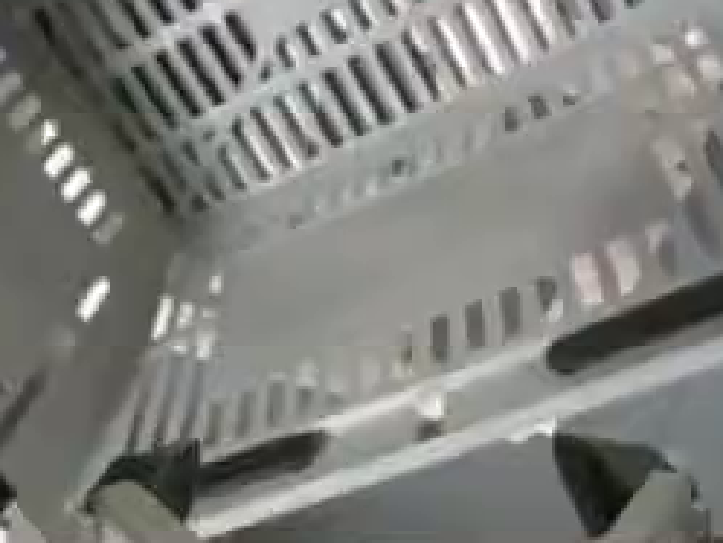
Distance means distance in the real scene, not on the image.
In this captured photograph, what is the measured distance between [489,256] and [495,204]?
0.04 metres

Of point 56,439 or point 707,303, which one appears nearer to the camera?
point 707,303

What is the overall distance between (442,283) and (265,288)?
0.12 metres

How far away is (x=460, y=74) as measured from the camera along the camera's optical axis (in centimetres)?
54.5

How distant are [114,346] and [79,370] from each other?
0.03 metres

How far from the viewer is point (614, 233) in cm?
39.6

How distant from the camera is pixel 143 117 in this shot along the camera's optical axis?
1.880ft

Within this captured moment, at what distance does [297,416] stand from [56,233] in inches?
8.16

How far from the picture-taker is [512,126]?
1.669 ft

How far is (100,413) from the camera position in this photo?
496 mm

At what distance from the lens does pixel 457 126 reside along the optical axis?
0.53 metres

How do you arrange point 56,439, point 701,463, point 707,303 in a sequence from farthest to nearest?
point 701,463, point 56,439, point 707,303

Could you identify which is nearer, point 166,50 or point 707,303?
point 707,303

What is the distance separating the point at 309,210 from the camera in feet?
1.83

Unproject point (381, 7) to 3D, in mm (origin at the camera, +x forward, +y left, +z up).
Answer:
(529, -11, 148)

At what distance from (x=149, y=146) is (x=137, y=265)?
7.4cm

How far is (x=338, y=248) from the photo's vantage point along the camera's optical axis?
19.97 inches

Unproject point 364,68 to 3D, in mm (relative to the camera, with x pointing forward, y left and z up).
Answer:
(549, -1, 118)

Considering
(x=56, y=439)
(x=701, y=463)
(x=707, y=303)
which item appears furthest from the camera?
(x=701, y=463)

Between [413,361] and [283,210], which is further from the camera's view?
[283,210]

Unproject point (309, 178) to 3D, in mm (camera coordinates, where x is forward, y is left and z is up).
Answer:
(576, 32, 56)

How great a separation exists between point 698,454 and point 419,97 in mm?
337

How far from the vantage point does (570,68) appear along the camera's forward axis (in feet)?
1.69
